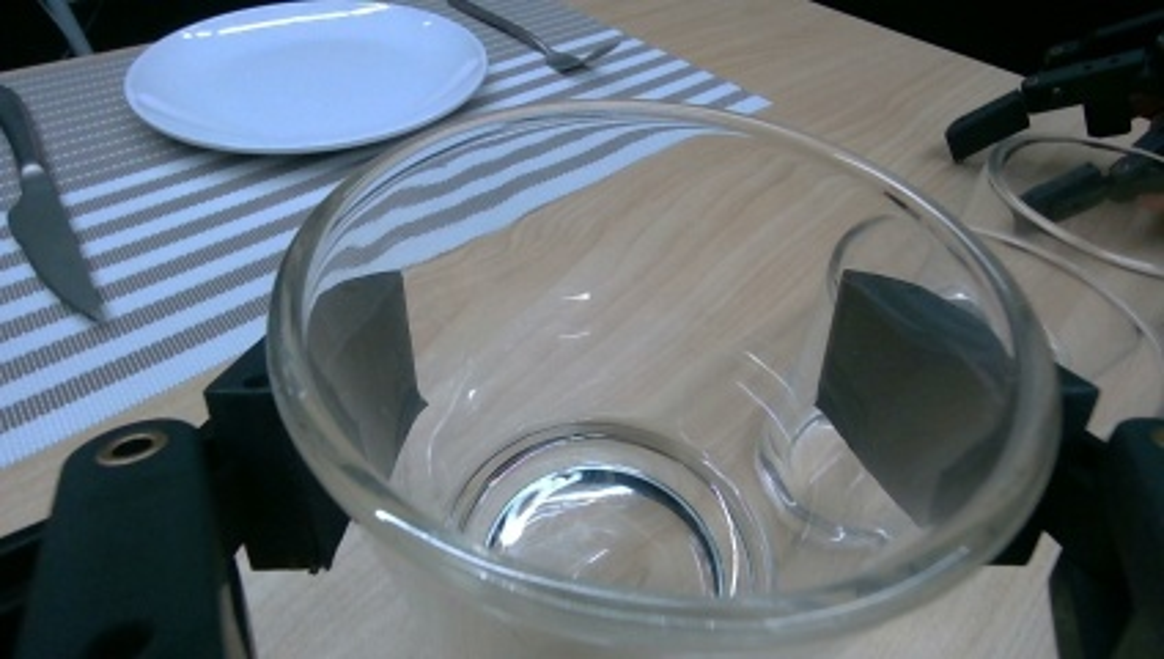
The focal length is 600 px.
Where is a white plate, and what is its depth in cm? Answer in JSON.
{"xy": [297, 75], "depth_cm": 36.7}
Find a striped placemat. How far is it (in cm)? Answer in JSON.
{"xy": [188, 212], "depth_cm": 27.8}
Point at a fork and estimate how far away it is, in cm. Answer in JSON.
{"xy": [564, 61], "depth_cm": 41.2}
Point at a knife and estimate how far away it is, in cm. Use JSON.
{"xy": [37, 218], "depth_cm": 26.4}
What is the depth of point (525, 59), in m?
0.416
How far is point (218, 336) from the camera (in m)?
0.229
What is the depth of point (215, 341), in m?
0.226
